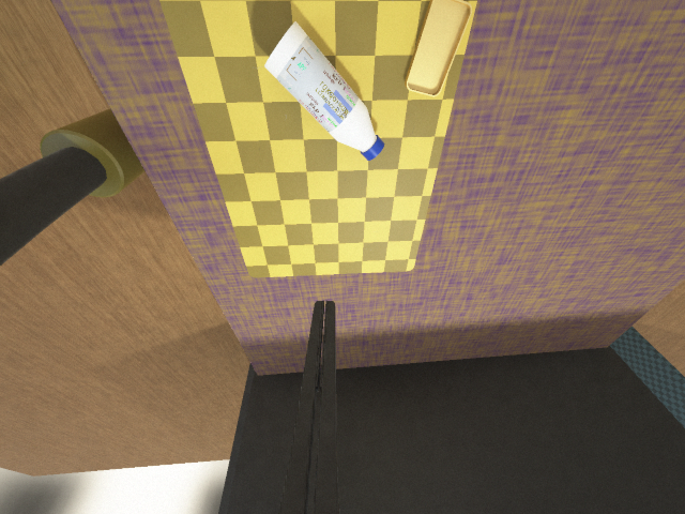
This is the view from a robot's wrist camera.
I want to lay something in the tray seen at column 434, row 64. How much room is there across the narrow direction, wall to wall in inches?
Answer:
around 1.6 in
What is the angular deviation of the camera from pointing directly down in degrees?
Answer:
around 41 deg
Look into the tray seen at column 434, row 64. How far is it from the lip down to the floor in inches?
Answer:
around 0.3 in
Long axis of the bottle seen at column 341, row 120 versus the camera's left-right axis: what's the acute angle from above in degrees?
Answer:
around 46 deg
